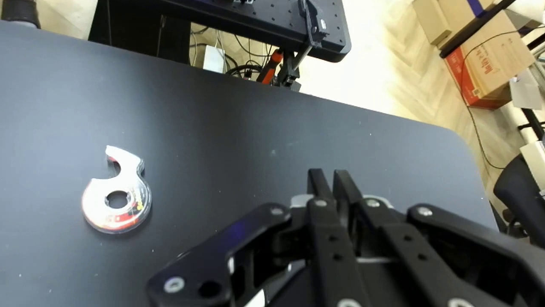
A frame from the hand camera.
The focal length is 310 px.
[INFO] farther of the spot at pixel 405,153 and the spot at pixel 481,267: the spot at pixel 405,153
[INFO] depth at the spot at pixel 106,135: 36.5 cm
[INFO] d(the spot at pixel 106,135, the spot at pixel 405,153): 46.4 cm
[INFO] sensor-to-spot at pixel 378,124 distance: 55.5 cm
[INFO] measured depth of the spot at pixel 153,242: 33.6 cm
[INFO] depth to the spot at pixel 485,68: 208.3 cm
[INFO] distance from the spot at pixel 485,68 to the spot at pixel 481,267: 247.1 cm
